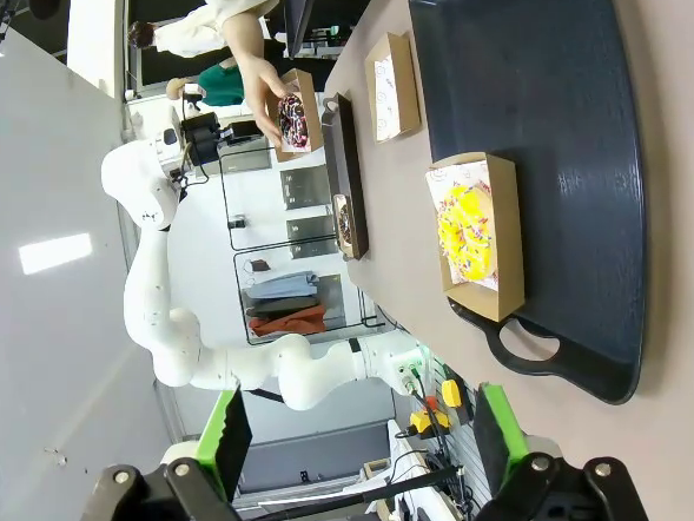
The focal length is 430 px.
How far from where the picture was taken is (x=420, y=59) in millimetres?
443

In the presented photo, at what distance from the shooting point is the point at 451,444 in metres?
0.982

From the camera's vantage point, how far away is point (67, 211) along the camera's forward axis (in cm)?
270.8

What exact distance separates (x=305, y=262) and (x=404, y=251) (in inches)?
155.57

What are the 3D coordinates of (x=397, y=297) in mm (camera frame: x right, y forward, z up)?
(93, 780, -68)

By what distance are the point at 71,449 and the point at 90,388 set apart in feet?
1.920

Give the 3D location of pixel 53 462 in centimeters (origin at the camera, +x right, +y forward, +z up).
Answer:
(-168.7, 183.7, -113.0)

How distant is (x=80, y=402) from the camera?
7.847 feet

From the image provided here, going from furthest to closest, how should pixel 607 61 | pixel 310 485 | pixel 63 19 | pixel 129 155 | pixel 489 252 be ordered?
1. pixel 310 485
2. pixel 63 19
3. pixel 129 155
4. pixel 489 252
5. pixel 607 61

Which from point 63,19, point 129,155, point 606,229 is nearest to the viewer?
point 606,229

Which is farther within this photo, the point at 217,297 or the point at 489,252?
the point at 217,297

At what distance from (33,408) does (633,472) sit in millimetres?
2586

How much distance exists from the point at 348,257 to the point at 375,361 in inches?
11.08

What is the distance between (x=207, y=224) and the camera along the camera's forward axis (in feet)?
14.299

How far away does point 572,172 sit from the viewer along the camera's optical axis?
0.271m

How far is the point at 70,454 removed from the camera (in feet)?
6.718

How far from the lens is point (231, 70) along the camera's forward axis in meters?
2.703

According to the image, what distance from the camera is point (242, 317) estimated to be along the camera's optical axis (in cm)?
446.6

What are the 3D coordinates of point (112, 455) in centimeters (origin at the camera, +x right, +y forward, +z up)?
(-175.9, 262.1, -143.1)

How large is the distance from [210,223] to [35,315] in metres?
2.432

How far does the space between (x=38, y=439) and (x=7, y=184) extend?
144.6cm

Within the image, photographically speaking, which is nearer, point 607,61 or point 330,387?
point 607,61

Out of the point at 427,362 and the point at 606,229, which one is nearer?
the point at 606,229
